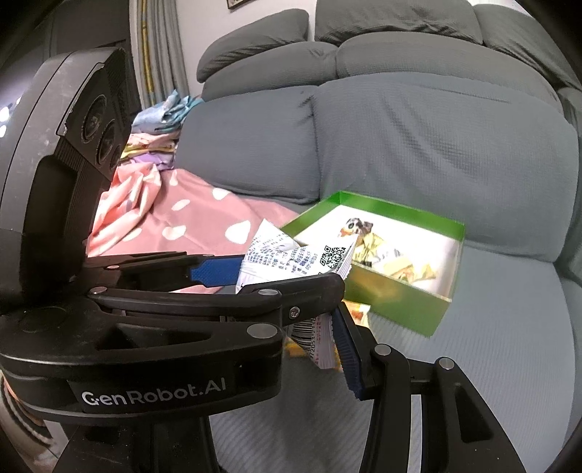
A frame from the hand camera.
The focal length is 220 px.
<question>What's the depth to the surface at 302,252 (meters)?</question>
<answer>0.106 meters</answer>
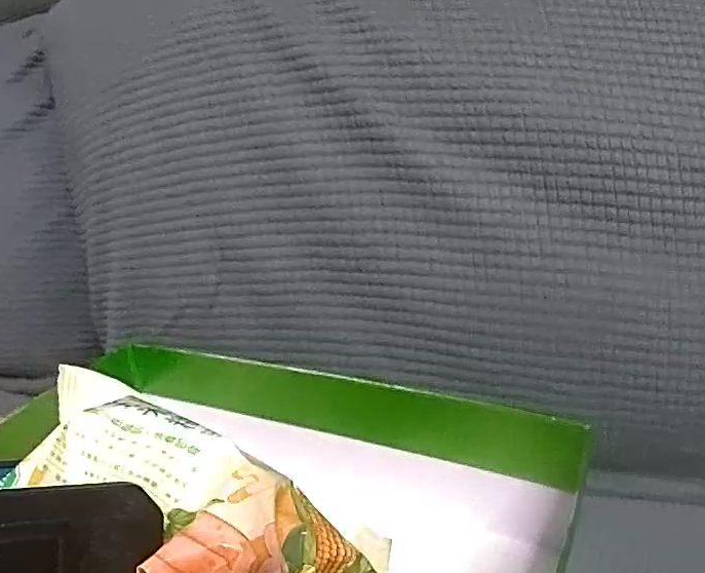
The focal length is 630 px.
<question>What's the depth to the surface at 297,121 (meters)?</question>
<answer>0.338 meters</answer>
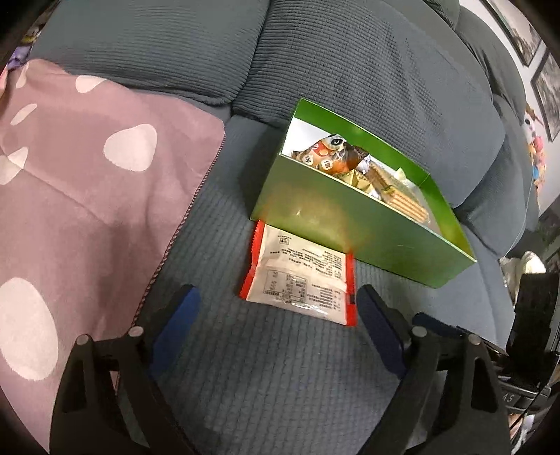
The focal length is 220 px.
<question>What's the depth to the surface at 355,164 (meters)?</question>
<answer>0.221 meters</answer>
